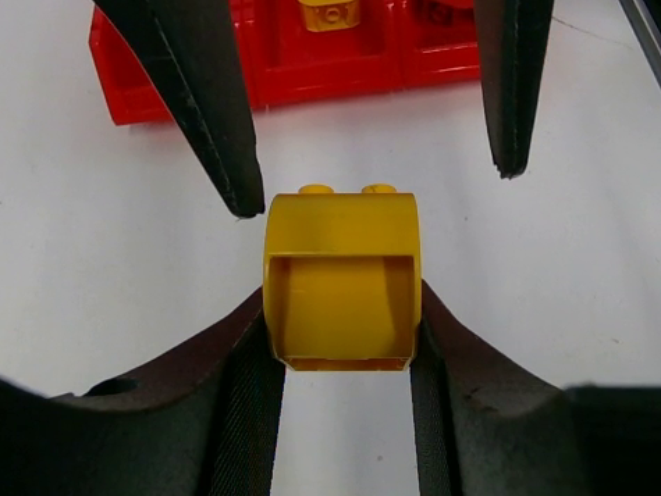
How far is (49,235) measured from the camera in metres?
0.444

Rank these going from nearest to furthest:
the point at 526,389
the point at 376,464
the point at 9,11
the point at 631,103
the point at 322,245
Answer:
the point at 526,389
the point at 322,245
the point at 376,464
the point at 631,103
the point at 9,11

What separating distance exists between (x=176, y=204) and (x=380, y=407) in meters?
0.226

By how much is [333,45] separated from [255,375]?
454 mm

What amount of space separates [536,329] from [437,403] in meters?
0.317

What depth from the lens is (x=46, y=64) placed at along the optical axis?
530 millimetres

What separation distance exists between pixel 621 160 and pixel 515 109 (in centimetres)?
38.4

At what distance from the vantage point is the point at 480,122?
0.453 m

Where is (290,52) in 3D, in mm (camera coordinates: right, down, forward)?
(-37, -183, 504)

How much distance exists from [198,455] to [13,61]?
583 mm

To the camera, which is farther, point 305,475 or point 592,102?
point 592,102

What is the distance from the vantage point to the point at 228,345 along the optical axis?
0.098m

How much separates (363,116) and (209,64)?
37.8cm

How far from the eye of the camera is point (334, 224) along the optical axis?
0.116 meters

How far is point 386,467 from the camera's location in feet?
1.129

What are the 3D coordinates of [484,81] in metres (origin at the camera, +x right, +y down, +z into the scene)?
(0.033, -0.035, 0.111)

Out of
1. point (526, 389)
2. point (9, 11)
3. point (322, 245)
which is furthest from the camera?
point (9, 11)

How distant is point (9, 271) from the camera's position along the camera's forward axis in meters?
0.433

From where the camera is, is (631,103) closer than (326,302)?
No

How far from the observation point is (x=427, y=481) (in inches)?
3.84

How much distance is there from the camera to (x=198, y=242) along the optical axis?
427 millimetres

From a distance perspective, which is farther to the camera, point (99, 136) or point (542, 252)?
point (99, 136)

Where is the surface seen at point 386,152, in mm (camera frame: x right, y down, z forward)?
(47, -80, 448)
